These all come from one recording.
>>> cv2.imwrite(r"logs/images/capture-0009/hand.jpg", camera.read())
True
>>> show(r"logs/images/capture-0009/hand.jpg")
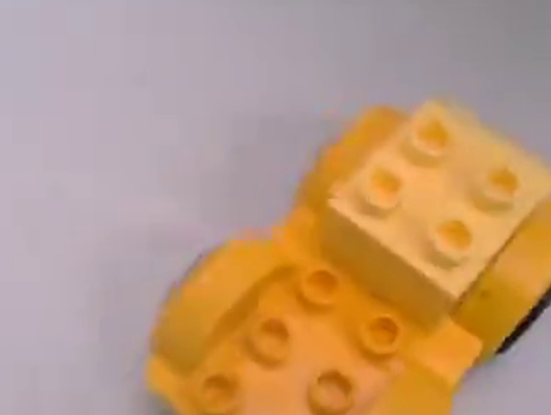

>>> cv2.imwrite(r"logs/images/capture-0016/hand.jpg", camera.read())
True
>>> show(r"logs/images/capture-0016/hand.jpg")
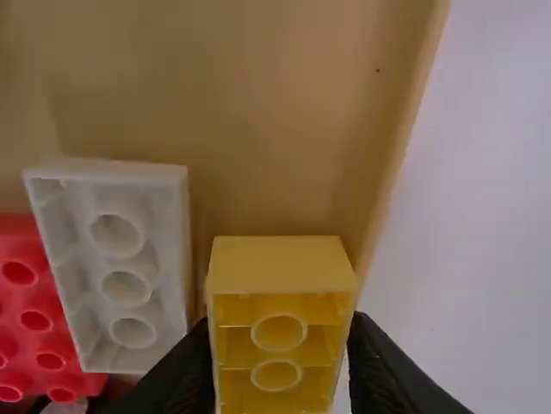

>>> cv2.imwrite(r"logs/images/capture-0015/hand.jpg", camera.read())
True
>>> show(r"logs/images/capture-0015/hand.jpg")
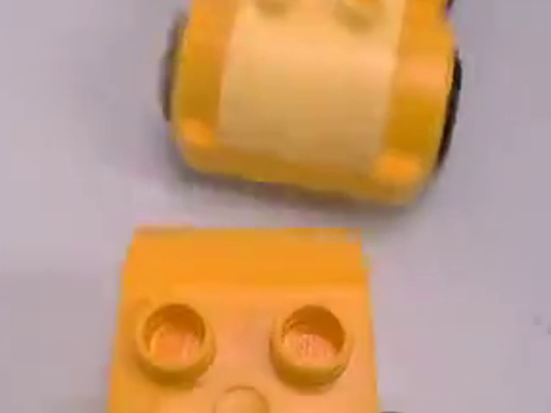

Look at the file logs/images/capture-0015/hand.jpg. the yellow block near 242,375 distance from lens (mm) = 89
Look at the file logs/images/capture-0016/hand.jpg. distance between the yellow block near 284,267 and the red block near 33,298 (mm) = 67
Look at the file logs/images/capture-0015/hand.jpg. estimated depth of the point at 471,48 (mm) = 194
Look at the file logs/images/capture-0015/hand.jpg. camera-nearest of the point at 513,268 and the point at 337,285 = point at 337,285
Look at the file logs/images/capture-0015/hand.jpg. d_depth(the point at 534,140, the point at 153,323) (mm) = 89
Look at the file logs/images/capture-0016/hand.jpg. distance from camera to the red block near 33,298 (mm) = 86
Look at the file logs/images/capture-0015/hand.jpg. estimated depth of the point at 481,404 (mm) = 147
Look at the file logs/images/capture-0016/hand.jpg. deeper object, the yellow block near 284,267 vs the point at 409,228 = point at 409,228
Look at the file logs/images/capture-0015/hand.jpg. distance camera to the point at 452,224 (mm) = 167
